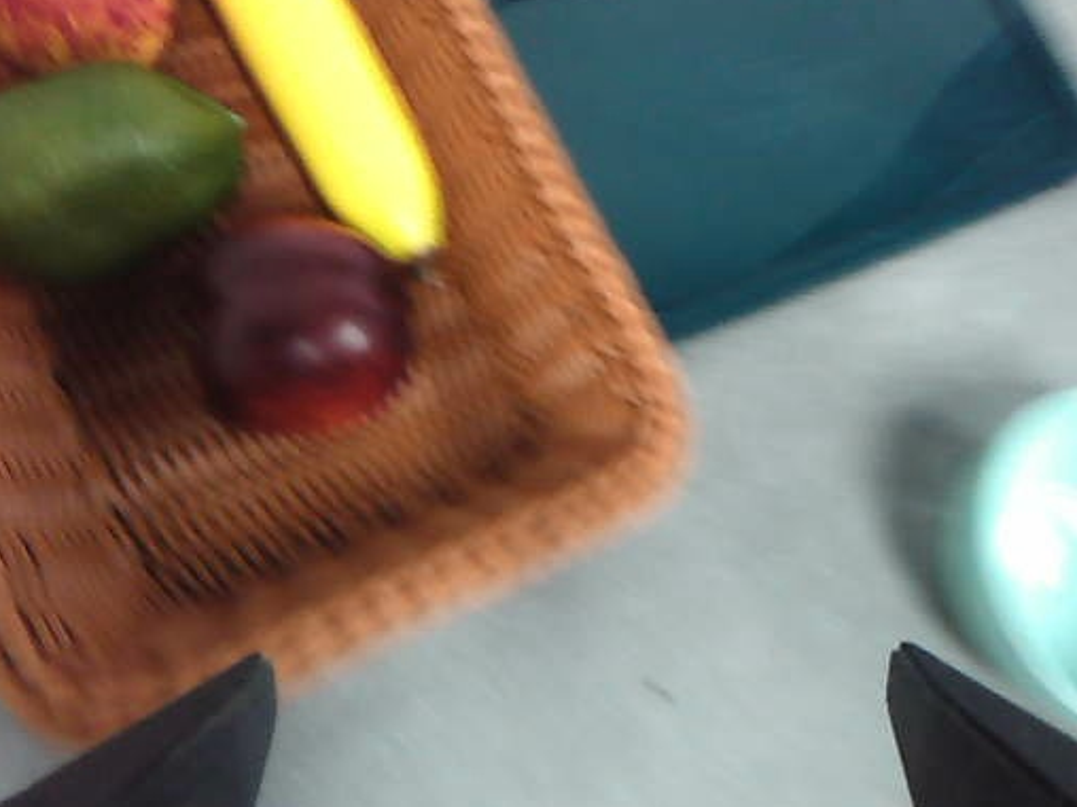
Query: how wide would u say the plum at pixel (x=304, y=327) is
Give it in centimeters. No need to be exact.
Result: 6 centimeters or so.
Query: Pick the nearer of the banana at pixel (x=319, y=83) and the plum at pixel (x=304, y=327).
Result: The plum, it seems.
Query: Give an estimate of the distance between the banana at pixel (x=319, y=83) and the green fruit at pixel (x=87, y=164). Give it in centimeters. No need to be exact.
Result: 7 centimeters or so.
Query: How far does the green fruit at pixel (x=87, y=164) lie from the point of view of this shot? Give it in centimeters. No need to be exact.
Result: 27 centimeters.
